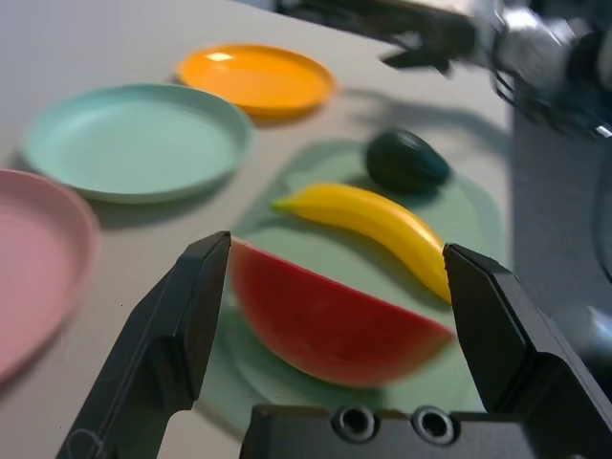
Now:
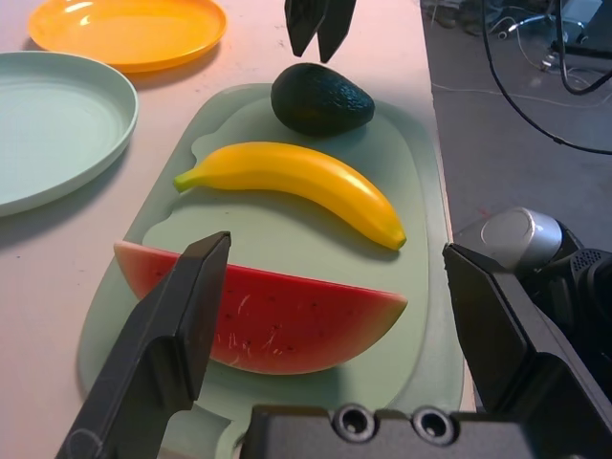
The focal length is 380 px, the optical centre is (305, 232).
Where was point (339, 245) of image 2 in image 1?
[399, 287]
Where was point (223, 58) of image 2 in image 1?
[325, 115]
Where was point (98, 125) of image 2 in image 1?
[215, 149]
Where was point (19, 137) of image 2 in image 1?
[156, 147]
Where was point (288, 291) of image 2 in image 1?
[357, 298]
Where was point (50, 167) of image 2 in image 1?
[174, 174]
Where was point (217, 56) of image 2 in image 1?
[321, 112]
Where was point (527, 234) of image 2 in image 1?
[590, 330]
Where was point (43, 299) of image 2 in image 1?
[149, 272]
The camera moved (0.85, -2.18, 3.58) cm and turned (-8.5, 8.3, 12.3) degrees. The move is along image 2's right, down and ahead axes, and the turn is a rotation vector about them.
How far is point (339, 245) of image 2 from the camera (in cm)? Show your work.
Same point in image 1: (399, 287)
Lens distortion: small
With the camera's turn undone = (399, 287) rotated by (8.5, -8.3, -12.3) degrees = (345, 215)
Shift in y = 215 - 245 = -30 px
Pixels from centre = 215 - 232 = -17 px
Depth = (focal length * move down - pixels from centre * move ahead) / shift = (380 * (-2.18) - (-17) * 3.58) / (-30) = (-828.4 - (-60.86)) / (-30) = -767.54 / (-30) = 25.6 cm
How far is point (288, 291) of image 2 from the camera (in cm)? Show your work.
Same point in image 1: (357, 298)
Lens distortion: small
With the camera's turn undone = (357, 298) rotated by (8.5, -8.3, -12.3) degrees = (308, 234)
Shift in y = 234 - 291 = -57 px
Pixels from centre = 234 - 232 = 2 px
Depth = (focal length * move down - pixels from centre * move ahead) / shift = (380 * (-2.18) - 2 * 3.58) / (-57) = (-828.4 - 7.16) / (-57) = -835.56 / (-57) = 14.7 cm
